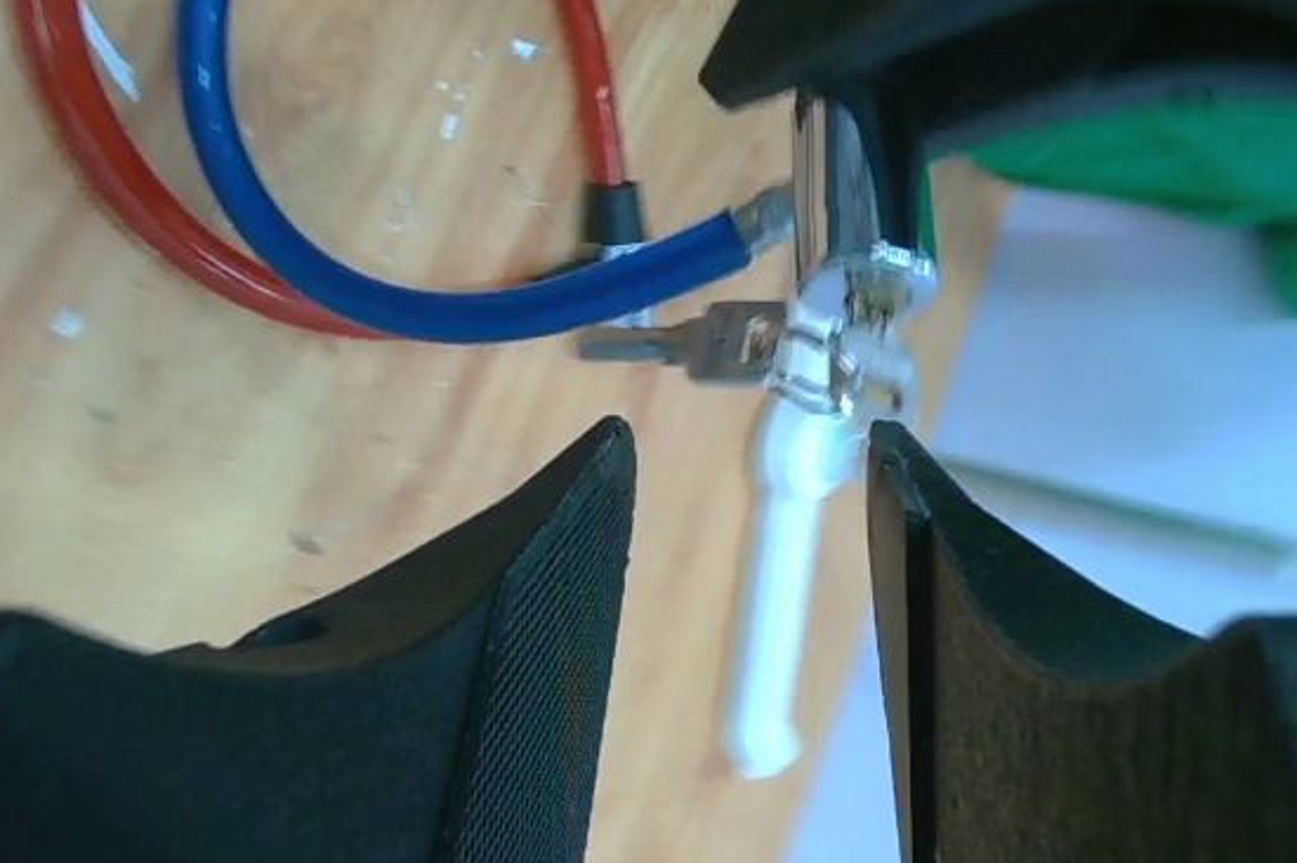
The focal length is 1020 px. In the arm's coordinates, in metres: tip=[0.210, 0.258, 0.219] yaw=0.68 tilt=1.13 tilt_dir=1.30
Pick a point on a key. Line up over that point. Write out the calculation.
Key: at (722, 343)
Going straight down, the gripper lands at: (61, 263)
Error right in the picture ≈ 0.025 m
Error up in the picture ≈ 0.004 m
Picture right, in the arm's axes = (cos(yaw), sin(yaw)) = (cos(0.68), sin(0.68)) = (0.778, 0.629)
Picture up, in the arm's axes = (-sin(yaw), cos(yaw)) = (-0.629, 0.778)
Move = error right × picture right + error up × picture up = 0.025 × (0.778, 0.629) + 0.004 × (-0.629, 0.778) = (0.017, 0.019) m
Target = tip + move = (0.210, 0.258) + (0.017, 0.019) = (0.227, 0.277) m
Length of the move = √(0.017² + 0.019²) = 0.025 m
Lined up already (within 0.02 m)? 0.025 ≥ 0.02, so no
